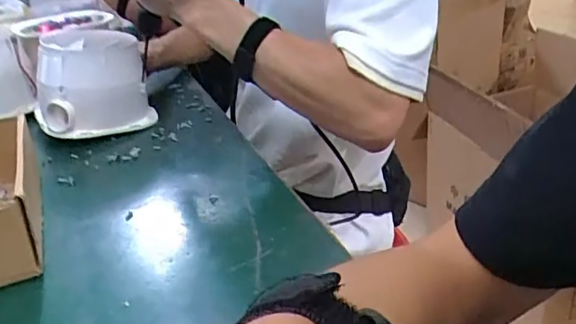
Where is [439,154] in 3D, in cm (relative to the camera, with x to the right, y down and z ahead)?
(35.6, -1.8, 128.2)

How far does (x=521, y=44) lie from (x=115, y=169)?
1.618m

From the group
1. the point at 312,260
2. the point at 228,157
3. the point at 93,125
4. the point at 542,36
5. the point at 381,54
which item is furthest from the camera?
the point at 542,36

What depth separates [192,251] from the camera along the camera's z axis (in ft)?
1.433

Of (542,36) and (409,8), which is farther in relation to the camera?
(542,36)

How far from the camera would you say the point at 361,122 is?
531 mm

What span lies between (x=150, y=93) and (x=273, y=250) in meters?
0.390

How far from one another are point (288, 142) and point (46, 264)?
1.059 ft

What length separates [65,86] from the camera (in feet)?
2.003

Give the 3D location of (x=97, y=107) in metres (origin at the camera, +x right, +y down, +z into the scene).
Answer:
(-0.222, -0.063, 0.634)

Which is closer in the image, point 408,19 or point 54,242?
point 54,242

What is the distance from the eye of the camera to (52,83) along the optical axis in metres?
0.619

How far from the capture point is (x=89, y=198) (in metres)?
0.525

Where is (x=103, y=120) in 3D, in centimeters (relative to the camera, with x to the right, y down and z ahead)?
(-22.2, -5.0, 65.3)

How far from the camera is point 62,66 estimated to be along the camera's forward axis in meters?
0.598

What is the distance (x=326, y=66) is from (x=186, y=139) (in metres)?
0.197

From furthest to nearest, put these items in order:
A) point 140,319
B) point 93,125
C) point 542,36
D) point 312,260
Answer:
point 542,36
point 93,125
point 312,260
point 140,319

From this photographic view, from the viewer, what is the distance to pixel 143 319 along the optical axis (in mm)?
373

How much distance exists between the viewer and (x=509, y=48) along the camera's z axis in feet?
5.841

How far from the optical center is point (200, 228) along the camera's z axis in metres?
0.466

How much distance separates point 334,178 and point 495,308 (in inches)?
16.95

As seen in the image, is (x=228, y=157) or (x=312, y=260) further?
(x=228, y=157)

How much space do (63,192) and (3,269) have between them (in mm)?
142
